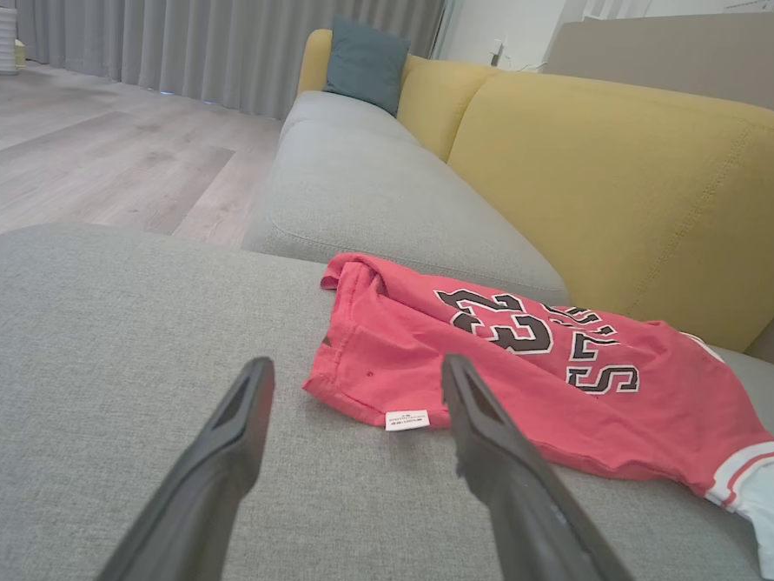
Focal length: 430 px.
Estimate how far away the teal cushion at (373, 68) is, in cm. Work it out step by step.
Actual size ≈ 42.8 cm
Edges: (331, 54), (400, 77)
Size in the image = sqrt((400 - 331)^2 + (77 - 54)^2) = 73 px
Depth = focal length * actual size / size in the image = 430 * 42.8 / 73 = 252.1 cm
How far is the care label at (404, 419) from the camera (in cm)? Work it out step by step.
Actual size ≈ 2.6 cm
Edges: (385, 421), (429, 418)
Size in the image = sqrt((429 - 385)^2 + (421 - 418)^2) = 44 px
Depth = focal length * actual size / size in the image = 430 * 2.6 / 44 = 25.4 cm
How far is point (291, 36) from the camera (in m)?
3.16
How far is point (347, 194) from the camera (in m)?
0.75
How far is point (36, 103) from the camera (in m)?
2.13
